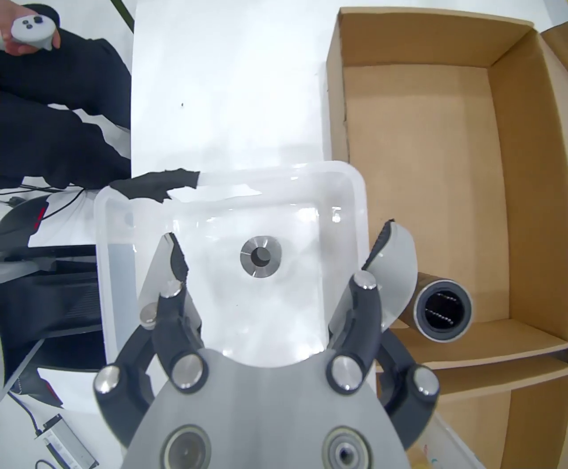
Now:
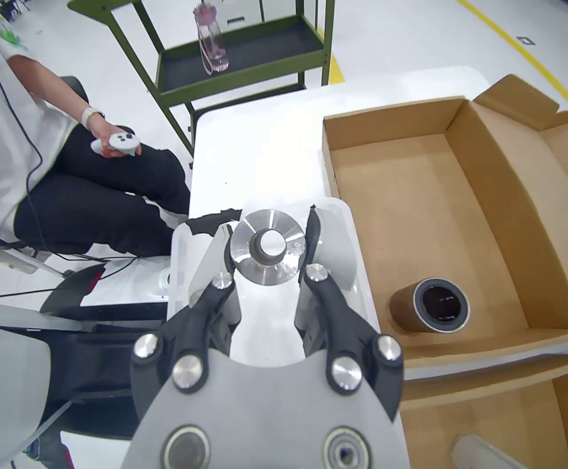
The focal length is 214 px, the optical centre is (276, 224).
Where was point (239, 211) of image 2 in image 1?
[195, 174]
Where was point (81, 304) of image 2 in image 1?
[29, 244]
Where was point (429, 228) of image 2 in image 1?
[442, 200]
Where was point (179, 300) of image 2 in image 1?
[118, 292]
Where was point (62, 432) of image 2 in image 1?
[39, 369]
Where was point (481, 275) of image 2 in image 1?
[482, 259]
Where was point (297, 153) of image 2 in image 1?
[288, 66]
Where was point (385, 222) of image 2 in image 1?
[393, 185]
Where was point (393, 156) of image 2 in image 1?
[420, 92]
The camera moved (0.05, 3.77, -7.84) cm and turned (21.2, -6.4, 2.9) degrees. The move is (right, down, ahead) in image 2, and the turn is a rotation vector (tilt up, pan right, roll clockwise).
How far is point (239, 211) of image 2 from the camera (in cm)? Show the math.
In image 1: (195, 174)
Lens distortion: small
With the camera's turn undone = (195, 174) rotated by (-21.2, 6.4, -2.9) degrees = (222, 258)
Shift in y = 258 - 211 = 47 px
Pixels from centre = 258 - 224 = 34 px
Depth = (focal length * move down - pixels from centre * move ahead) / shift = (214 * 3.77 - 34 * (-7.84)) / 47 = (806.78 - (-266.56)) / 47 = 1073.34 / 47 = 22.8 cm
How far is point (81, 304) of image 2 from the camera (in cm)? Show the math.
In image 1: (29, 244)
Lens distortion: too large to triangulate
Depth ≈ 57.2 cm
